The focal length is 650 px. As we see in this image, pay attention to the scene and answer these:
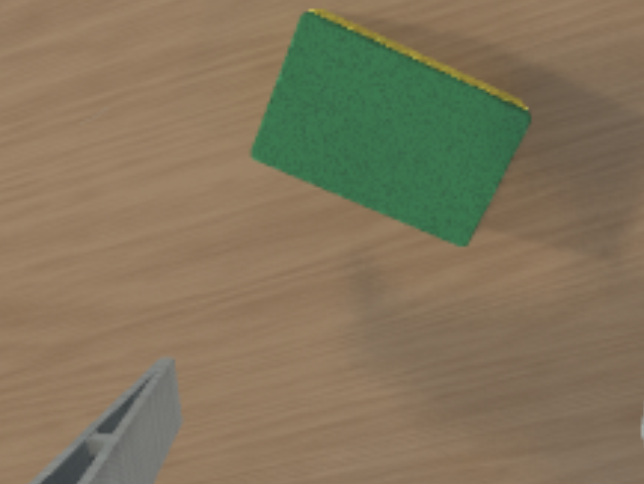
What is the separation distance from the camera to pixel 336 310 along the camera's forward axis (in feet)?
0.93

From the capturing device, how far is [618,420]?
283 millimetres

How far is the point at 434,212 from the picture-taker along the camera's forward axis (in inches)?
9.13

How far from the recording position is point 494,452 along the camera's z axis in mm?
300

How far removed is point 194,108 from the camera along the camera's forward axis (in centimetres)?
26.0

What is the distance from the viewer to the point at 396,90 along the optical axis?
217 mm

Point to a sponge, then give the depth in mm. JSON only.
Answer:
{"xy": [390, 129], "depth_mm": 223}

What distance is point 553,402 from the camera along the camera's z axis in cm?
28.5
